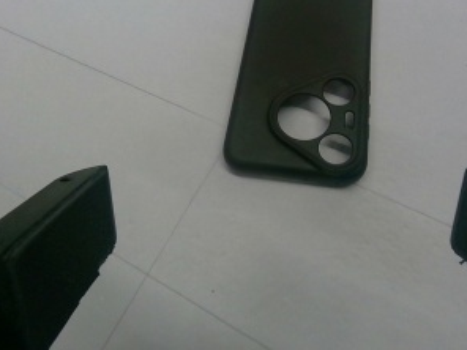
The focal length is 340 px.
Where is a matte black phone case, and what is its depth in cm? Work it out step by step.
Pixel: (310, 27)
Edges: (239, 75), (368, 78)
Apparent size = √((368 - 239)² + (78 - 75)²) = 129 px
Real size ≈ 7.6 cm
Distance from the camera = focal length · real size / apparent size = 340 · 7.6 / 129 = 20.0 cm
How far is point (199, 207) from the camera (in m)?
0.19
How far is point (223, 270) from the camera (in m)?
0.17
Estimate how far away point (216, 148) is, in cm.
20.1
